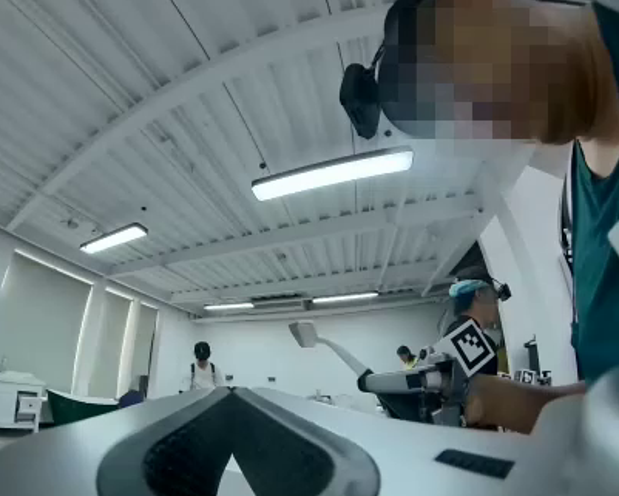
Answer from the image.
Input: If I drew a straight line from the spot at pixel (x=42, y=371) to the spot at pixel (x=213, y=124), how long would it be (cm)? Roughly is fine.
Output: Estimated: 408 centimetres.
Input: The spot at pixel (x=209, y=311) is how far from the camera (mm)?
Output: 5016 millimetres or so.
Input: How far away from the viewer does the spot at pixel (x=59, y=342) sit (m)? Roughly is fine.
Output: Estimated at 2.02 metres.
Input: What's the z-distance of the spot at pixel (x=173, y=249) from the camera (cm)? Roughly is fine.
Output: Around 288 centimetres.
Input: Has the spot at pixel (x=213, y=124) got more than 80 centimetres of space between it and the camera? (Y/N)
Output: Y.
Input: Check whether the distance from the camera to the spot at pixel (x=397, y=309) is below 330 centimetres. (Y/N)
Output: N.
